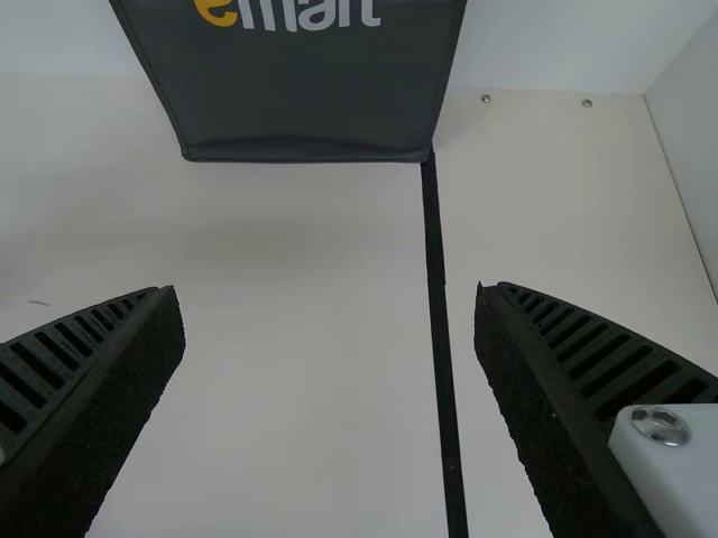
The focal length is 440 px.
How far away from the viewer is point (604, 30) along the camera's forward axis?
1.705 feet

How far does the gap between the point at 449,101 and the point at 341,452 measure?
45.1 centimetres

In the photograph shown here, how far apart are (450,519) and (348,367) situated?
15.9 centimetres

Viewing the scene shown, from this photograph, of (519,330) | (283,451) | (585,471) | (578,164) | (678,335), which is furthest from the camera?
(578,164)

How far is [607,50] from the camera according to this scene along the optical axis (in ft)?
1.787

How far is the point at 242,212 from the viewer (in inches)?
19.61

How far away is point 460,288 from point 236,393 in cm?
25.0

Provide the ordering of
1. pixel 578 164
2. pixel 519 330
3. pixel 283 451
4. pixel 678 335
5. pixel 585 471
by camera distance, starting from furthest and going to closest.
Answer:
pixel 578 164 → pixel 678 335 → pixel 283 451 → pixel 519 330 → pixel 585 471

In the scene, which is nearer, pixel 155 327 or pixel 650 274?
pixel 155 327

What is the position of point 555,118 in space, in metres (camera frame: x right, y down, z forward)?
(0.259, -0.199, 0.579)

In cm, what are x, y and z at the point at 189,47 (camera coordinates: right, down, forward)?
(-15.0, -19.4, 38.3)

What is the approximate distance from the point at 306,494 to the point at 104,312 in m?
0.341

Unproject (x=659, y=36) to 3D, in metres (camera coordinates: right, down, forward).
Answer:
(0.360, -0.280, 0.525)

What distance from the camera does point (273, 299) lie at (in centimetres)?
45.5

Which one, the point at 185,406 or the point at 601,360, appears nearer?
the point at 601,360

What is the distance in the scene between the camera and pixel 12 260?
0.462 metres

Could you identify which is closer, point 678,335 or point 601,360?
point 601,360

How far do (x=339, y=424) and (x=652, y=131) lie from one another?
1.798 ft

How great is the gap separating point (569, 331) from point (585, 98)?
2.043ft

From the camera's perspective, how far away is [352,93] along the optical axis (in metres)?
0.438

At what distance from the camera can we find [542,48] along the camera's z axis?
1.778ft

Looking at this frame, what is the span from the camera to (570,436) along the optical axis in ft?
0.223

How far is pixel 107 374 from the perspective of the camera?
0.262 feet
